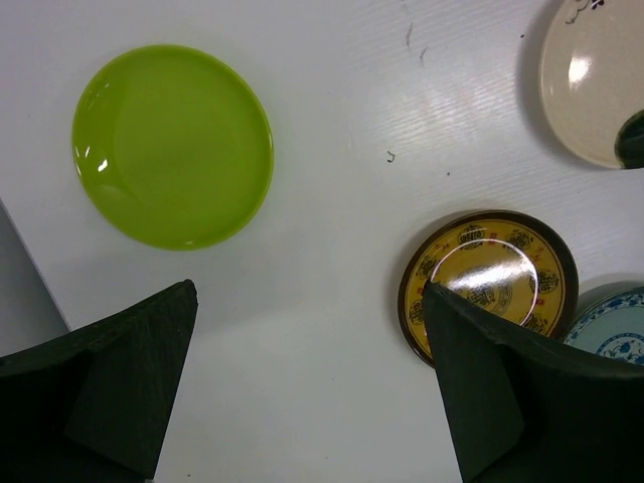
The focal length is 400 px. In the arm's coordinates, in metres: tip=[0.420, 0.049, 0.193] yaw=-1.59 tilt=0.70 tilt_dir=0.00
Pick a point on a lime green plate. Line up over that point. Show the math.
Lime green plate: at (173, 143)
Going straight down, the gripper lands at: (320, 227)
Error right in the image: about -0.112 m
Error up in the image: about 0.068 m
Image right, in the arm's axes = (cos(yaw), sin(yaw)) = (cos(-1.59), sin(-1.59)) = (-0.019, -1.000)
Image up, in the arm's axes = (-sin(yaw), cos(yaw)) = (1.000, -0.019)
Move = error right * image right + error up * image up = -0.112 * (-0.019, -1.000) + 0.068 * (1.000, -0.019) = (0.070, 0.111) m
Goal = tip + move = (0.420, 0.049) + (0.070, 0.111) = (0.490, 0.160) m
Distance to move = sqrt(0.070^2 + 0.111^2) = 0.131 m
Lined up before the move (within 0.02 m)? 0.131 >= 0.02, so no
